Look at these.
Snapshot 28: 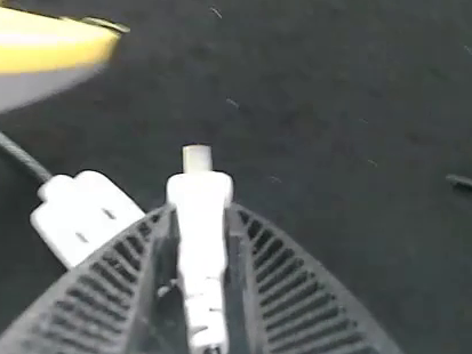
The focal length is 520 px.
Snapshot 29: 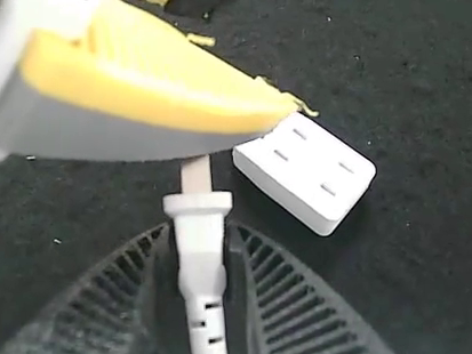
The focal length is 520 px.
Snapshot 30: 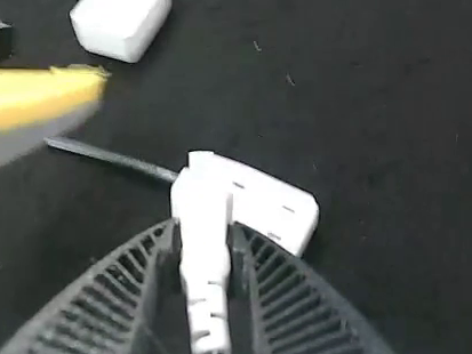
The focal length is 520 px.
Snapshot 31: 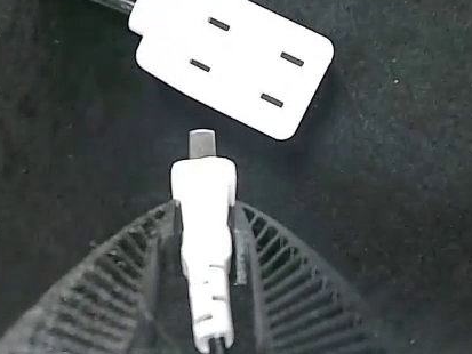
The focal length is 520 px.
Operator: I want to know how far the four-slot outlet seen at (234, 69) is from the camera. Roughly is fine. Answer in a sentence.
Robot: The four-slot outlet seen at (234, 69) lies at roughly 13 cm from the camera.
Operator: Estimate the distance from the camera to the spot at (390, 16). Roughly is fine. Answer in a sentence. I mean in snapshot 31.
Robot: Relative to the camera, the spot at (390, 16) sits at a depth of 15 cm.
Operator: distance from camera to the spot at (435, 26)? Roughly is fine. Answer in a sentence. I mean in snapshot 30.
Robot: The spot at (435, 26) sits 24 cm from the camera.
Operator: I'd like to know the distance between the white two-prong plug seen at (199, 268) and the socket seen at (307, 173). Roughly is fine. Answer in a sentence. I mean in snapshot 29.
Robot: A straight line from the white two-prong plug seen at (199, 268) to the socket seen at (307, 173) would be 8 cm long.
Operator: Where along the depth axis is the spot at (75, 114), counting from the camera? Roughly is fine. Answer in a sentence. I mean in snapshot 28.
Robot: In camera coordinates, the spot at (75, 114) has a depth of 21 cm.
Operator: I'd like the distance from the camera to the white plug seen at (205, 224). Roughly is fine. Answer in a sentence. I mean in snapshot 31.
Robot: The range from the camera to the white plug seen at (205, 224) is 12 cm.
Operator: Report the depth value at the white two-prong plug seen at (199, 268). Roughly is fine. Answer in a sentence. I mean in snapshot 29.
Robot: In camera coordinates, the white two-prong plug seen at (199, 268) has a depth of 12 cm.
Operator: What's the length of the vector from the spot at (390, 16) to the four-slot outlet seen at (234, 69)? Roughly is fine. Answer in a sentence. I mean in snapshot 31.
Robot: Taking depth into account, the spot at (390, 16) and the four-slot outlet seen at (234, 69) are 5 cm apart.
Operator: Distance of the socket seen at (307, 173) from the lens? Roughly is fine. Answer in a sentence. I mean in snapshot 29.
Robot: Relative to the camera, the socket seen at (307, 173) sits at a depth of 19 cm.
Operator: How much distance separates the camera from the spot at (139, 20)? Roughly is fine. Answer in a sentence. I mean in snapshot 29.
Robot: From where the picture was taken, the spot at (139, 20) is about 9 cm away.
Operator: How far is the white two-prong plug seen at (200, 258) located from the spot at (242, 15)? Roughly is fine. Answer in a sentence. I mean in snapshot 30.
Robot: The straight-line distance between the white two-prong plug seen at (200, 258) and the spot at (242, 15) is 16 cm.
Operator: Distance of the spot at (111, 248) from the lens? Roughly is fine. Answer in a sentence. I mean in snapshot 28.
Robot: The camera is separated from the spot at (111, 248) by 11 cm.
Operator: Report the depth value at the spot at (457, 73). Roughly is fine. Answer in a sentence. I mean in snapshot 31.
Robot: The picture puts the spot at (457, 73) at a depth of 15 cm.
